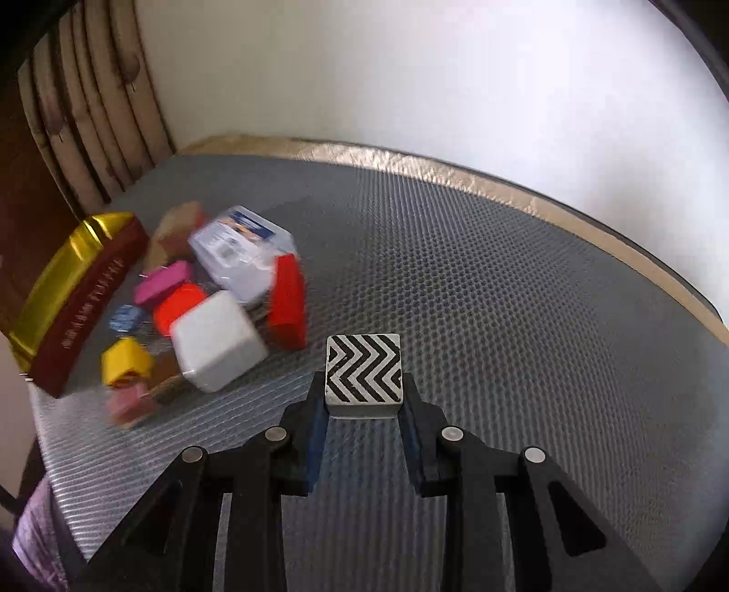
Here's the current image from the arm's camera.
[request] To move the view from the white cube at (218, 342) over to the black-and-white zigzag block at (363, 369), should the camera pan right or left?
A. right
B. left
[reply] A.
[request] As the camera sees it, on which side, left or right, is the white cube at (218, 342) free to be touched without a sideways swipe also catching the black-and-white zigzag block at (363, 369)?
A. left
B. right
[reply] A.
